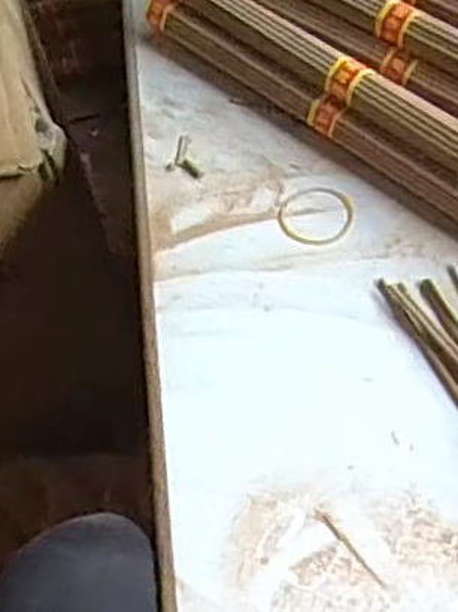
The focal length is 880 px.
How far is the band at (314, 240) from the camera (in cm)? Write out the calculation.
Endpoints: (275, 216), (355, 216)
Physical size ≈ 4.9 cm
Size in pixels = 355 - 275 = 80 px
Distance = focal length × physical size / size in pixels = 880 × 4.9 / 80 = 53.9 cm
